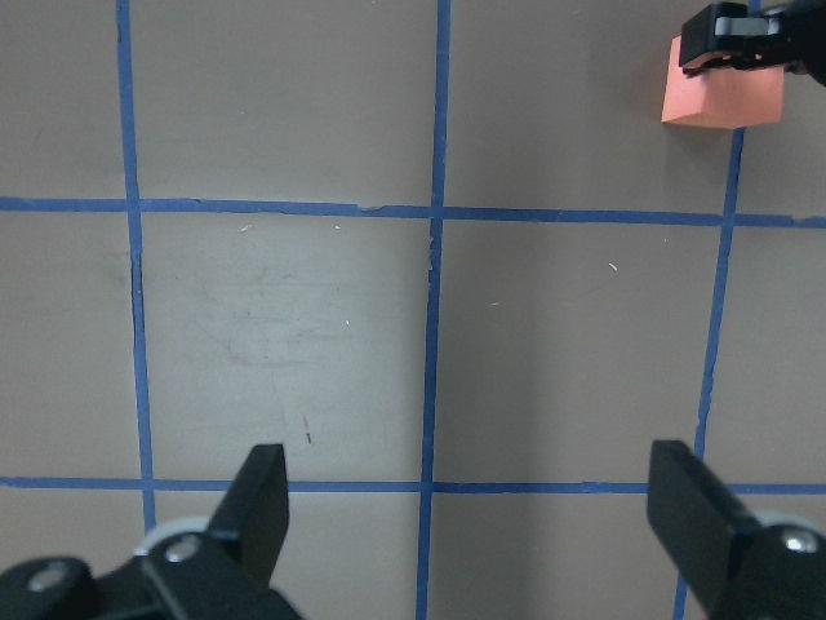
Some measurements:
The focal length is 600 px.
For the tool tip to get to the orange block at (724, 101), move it 190 millimeters to the right, 125 millimeters up and 293 millimeters forward.
